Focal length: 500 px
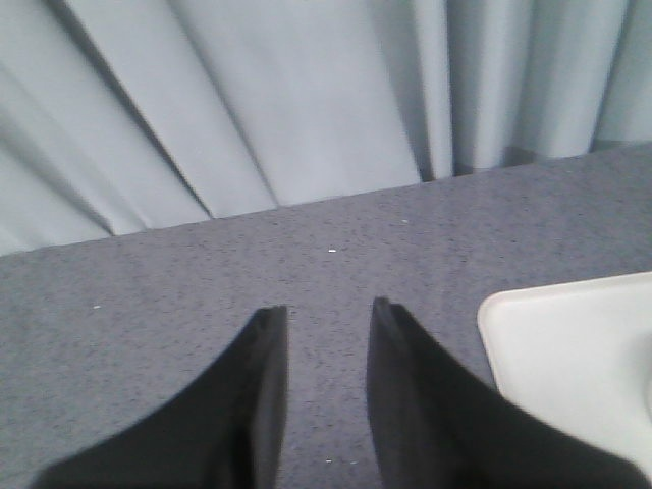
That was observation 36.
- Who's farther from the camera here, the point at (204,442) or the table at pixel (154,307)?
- the table at pixel (154,307)
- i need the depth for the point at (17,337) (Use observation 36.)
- 59.6 cm
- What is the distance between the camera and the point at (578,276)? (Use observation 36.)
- 52.3 cm
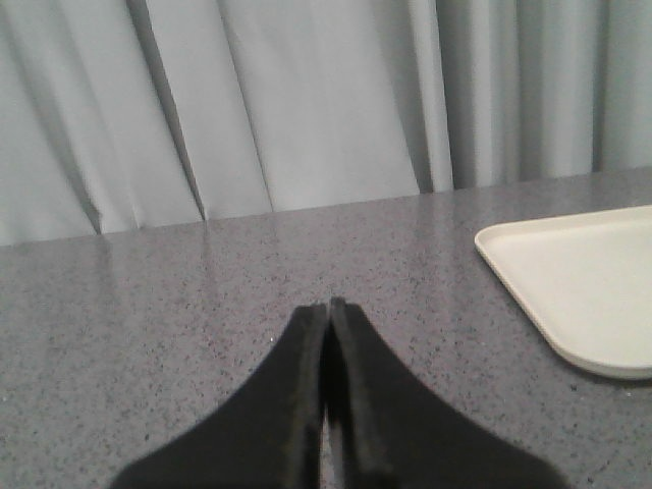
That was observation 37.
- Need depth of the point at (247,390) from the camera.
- 7.9 cm
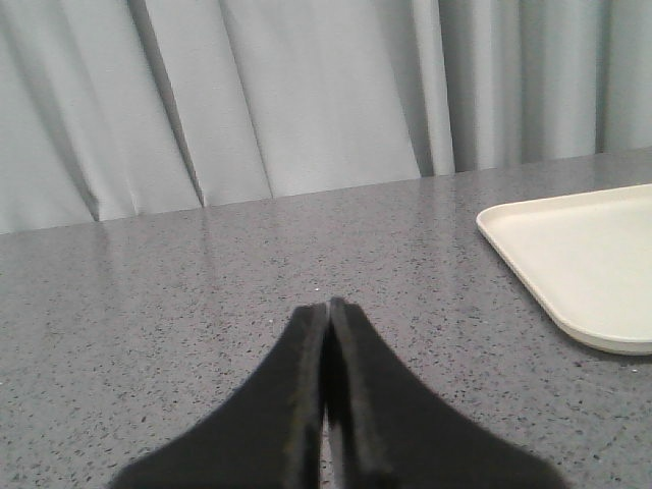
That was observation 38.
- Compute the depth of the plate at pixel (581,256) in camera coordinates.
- 35.6 cm
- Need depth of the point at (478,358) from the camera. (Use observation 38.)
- 26.8 cm
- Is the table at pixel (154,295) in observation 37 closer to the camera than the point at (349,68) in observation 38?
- yes
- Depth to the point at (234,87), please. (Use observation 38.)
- 58.5 cm
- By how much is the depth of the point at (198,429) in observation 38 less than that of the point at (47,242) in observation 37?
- 57.4 cm
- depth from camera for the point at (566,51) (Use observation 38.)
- 58.6 cm
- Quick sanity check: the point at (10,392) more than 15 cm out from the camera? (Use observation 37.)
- yes
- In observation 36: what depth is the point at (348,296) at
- 55.5 cm
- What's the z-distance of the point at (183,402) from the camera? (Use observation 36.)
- 7.5 cm
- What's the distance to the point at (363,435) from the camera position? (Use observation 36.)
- 45.9 cm
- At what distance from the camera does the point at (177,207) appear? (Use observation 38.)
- 64.0 cm
